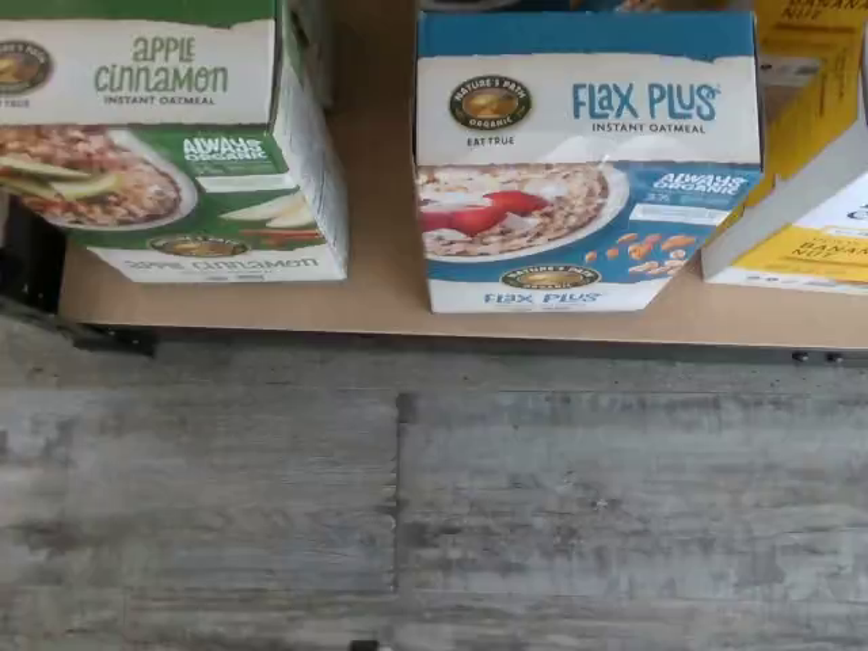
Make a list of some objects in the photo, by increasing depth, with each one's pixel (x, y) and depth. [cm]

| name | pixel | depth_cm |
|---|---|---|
| blue oatmeal box | [578, 162] | 28.8 |
| green oatmeal box | [174, 141] | 29.8 |
| yellow oatmeal box | [806, 227] | 36.2 |

